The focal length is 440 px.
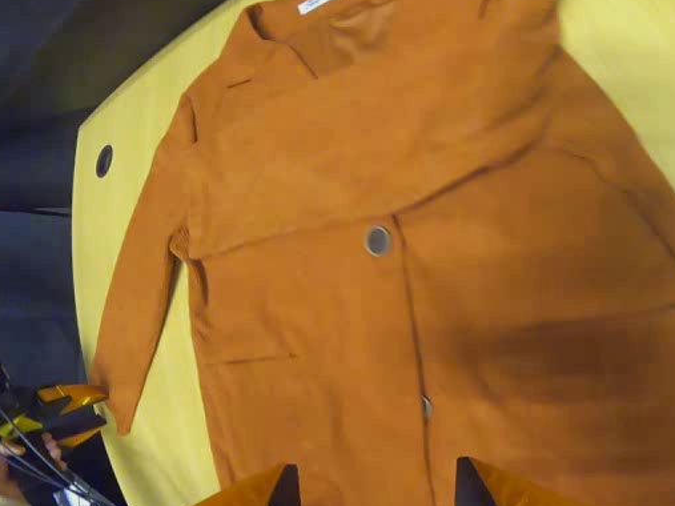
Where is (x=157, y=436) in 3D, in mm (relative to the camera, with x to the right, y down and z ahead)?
(-246, 270, 487)

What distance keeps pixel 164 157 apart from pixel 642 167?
47.6cm

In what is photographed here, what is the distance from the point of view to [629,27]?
219 millimetres

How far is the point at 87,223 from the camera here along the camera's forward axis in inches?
24.52

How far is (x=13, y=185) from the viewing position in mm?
677

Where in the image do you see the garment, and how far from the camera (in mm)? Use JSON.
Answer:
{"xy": [451, 294], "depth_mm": 273}

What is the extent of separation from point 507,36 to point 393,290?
0.216 meters

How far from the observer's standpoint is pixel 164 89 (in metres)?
0.516

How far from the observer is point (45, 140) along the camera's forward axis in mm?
668

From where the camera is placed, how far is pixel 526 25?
23.4cm

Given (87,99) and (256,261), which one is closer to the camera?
(256,261)

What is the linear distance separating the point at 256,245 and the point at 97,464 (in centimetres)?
111.2

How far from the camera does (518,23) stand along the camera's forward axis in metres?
0.233

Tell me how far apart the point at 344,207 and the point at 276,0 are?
0.292 metres

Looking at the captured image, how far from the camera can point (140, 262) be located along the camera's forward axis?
1.594ft

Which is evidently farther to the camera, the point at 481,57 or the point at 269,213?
the point at 269,213

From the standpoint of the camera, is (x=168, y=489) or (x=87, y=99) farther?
(x=87, y=99)

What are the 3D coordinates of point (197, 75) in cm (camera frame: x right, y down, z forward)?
(-17.8, -25.3, 47.5)
